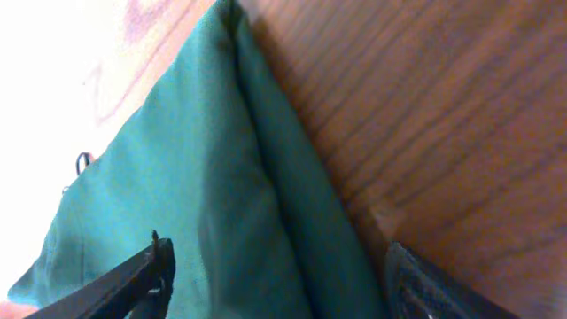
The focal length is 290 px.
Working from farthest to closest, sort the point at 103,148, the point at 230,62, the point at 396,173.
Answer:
the point at 103,148 → the point at 230,62 → the point at 396,173

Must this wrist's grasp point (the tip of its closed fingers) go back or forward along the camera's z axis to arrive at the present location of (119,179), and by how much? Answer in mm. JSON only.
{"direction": "forward", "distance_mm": 75}

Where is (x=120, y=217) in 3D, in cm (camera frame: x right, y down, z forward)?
(-9.4, 3.5, 16.7)

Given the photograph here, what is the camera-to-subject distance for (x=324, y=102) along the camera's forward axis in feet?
0.345

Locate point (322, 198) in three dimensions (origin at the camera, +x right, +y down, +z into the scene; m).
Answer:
(0.014, 0.013, 0.098)

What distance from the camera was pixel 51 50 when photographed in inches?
10.82

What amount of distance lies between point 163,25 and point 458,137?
0.161 m

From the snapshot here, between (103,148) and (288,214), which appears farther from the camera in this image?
(103,148)

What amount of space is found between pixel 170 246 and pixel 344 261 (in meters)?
0.055

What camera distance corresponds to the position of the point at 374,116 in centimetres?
9.5

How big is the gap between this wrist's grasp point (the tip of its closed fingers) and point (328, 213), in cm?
2.3

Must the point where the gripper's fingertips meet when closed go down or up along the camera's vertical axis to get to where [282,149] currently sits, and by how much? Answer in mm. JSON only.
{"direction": "up", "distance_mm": 38}

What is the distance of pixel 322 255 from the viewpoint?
0.094m

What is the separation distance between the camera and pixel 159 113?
0.143 m

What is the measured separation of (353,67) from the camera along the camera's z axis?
98 millimetres

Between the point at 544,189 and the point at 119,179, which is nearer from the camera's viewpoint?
the point at 544,189

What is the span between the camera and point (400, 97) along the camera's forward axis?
89 millimetres

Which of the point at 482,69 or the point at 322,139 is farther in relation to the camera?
the point at 322,139

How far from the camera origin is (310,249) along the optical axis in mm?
95

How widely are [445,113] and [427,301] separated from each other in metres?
0.051

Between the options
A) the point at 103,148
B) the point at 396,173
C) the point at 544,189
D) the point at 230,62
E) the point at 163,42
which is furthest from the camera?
the point at 103,148

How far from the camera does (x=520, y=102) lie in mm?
72

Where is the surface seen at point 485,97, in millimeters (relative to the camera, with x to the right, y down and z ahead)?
(55, -16, 76)

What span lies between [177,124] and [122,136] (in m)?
0.057

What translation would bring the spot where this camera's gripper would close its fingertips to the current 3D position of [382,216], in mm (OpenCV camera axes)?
(34, -15, 1)

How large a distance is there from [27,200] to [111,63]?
307 millimetres

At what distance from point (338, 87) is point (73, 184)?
200 mm
